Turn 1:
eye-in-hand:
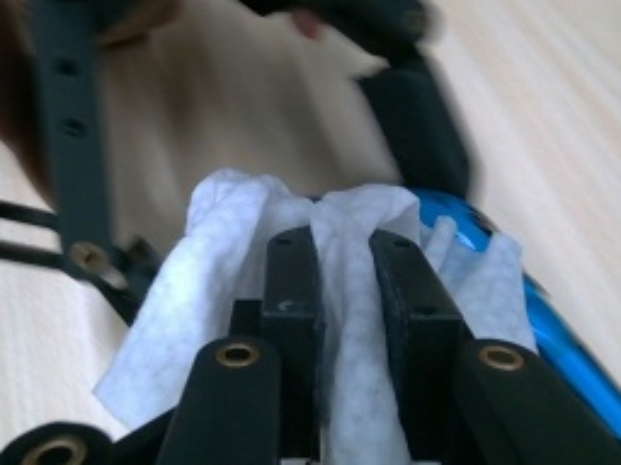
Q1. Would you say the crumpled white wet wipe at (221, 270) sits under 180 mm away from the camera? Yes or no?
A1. Yes

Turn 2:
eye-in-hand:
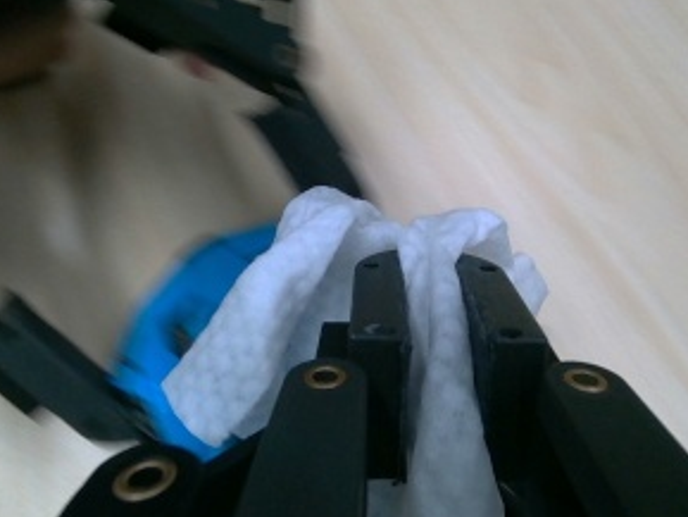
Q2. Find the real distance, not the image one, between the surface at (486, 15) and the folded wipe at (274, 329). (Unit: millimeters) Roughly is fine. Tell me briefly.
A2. Looks like 176 mm.

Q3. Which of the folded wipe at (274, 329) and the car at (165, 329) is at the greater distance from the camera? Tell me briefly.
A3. The car is the more distant one.

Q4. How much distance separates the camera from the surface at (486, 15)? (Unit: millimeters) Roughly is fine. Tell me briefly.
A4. Depth: 199 mm.

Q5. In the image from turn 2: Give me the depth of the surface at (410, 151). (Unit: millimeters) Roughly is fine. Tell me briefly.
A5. It's about 170 mm away.

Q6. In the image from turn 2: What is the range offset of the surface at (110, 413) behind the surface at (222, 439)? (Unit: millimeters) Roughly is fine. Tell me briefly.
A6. It's 33 mm farther away.

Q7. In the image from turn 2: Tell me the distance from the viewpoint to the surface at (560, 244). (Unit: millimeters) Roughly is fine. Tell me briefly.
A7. 158 mm.

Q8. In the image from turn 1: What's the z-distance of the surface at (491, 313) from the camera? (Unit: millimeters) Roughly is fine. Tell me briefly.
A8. It's 90 mm away.

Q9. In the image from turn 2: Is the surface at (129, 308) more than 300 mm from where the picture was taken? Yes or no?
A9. No

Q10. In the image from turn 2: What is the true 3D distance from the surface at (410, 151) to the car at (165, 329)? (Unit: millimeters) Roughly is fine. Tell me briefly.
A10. That's roughly 95 mm.

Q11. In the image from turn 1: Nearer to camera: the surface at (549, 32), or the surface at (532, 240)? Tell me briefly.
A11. The surface at (532, 240), by the look of it.

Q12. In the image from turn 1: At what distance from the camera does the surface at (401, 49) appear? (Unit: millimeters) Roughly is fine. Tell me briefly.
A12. Somewhere near 125 mm.

